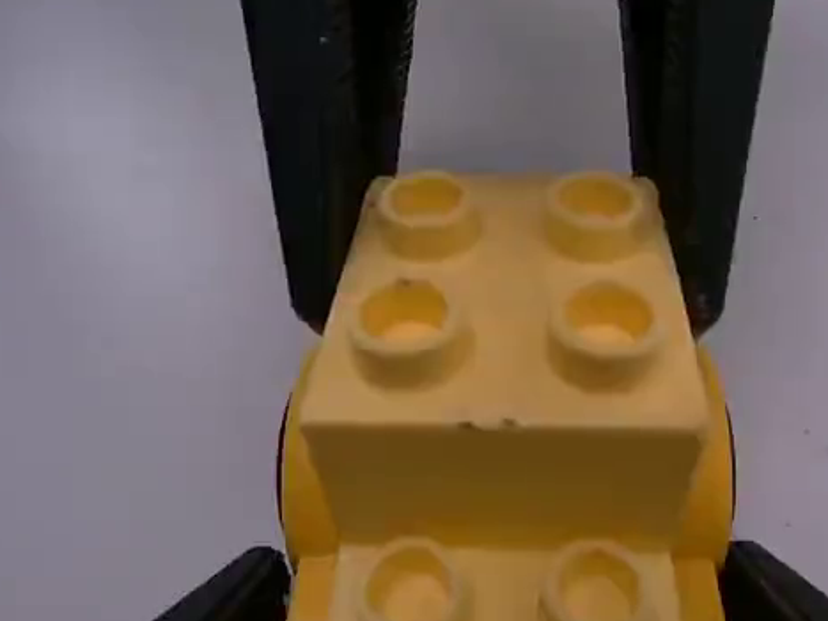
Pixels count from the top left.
Question: in gripper frame, up/down to the block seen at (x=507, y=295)?
Answer: up 4.6 centimeters

